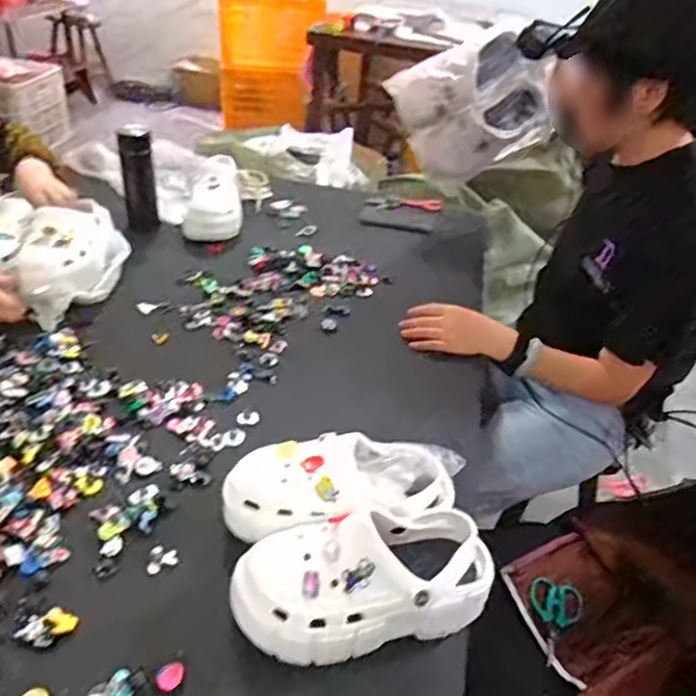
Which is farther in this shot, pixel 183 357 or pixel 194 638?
pixel 183 357

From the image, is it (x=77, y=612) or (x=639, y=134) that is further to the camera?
(x=639, y=134)

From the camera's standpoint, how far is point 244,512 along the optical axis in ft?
2.150

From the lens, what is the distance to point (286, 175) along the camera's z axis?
4.965 feet

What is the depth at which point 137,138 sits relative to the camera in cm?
113.9

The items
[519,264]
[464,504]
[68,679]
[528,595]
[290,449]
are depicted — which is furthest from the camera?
[519,264]

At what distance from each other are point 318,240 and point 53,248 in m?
0.514

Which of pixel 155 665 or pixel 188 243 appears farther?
pixel 188 243

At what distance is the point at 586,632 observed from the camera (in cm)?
97.6

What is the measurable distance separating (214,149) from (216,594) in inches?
45.74

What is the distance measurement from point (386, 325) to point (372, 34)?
5.957ft

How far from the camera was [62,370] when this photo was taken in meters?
0.873

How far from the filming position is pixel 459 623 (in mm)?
611

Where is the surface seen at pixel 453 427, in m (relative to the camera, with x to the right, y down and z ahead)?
(0.193, 0.145, 1.126)

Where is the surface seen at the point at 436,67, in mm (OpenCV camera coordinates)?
(170, -538, 1179)

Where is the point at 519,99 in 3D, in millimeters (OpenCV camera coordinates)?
(311, -450, 1113)

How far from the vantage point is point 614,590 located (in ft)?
3.349

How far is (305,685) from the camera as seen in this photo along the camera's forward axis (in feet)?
1.861

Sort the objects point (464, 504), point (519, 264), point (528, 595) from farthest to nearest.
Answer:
point (519, 264)
point (464, 504)
point (528, 595)

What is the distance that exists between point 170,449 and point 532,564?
2.171ft

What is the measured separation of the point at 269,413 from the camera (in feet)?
2.788

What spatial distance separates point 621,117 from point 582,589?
77.6 cm

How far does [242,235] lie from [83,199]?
1.047 ft
